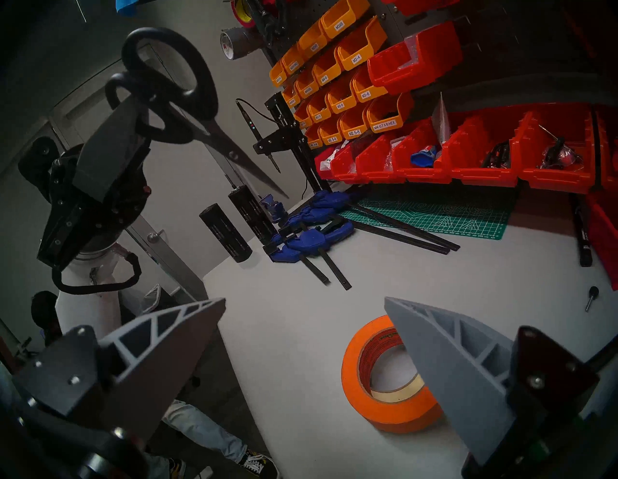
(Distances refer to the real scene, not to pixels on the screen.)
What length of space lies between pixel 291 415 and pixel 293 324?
15.7 cm

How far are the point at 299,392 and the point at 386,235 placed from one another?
0.335m

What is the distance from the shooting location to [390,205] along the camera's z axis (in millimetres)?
579

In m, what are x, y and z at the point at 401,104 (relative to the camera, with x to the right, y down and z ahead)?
(0.201, -0.276, 0.458)

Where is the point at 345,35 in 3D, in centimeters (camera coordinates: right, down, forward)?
(9.4, -46.4, 47.6)

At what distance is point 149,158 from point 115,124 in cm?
227.8

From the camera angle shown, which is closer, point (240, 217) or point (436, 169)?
point (436, 169)

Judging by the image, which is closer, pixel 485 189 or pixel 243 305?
pixel 485 189

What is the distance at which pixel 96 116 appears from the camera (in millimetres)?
1622

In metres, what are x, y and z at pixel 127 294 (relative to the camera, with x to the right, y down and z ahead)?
(-1.652, 0.530, 2.003)

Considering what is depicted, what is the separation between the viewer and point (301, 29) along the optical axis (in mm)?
574

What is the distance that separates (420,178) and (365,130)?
0.699 feet

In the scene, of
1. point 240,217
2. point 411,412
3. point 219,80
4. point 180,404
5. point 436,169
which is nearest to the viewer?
point 411,412

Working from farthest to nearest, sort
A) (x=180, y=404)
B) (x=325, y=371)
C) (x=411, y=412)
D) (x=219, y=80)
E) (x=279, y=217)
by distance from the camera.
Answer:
(x=219, y=80) → (x=180, y=404) → (x=279, y=217) → (x=325, y=371) → (x=411, y=412)

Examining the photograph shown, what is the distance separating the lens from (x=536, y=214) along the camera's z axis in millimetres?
321

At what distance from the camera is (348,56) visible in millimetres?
472

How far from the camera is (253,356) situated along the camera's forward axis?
40.8 centimetres

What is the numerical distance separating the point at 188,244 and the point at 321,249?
1.995 meters

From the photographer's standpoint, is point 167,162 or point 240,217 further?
point 240,217

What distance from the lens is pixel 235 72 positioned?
1213mm

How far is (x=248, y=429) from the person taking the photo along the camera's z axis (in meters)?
1.192

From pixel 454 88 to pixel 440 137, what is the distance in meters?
0.122

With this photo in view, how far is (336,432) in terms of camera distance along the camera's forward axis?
24.3 cm
